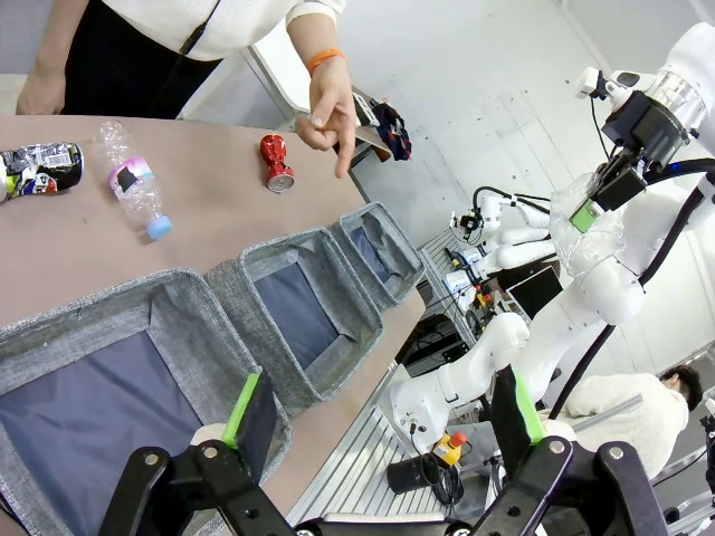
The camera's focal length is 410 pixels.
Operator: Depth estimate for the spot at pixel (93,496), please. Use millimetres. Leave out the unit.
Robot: 262
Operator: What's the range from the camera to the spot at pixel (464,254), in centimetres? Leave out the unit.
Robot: 224.0
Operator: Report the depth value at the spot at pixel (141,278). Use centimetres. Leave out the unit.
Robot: 33.9
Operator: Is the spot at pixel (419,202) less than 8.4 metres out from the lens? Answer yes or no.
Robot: Yes.
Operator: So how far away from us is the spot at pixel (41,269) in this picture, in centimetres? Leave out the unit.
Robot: 32.4
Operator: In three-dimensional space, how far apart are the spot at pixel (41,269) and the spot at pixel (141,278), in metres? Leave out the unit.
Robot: 0.124
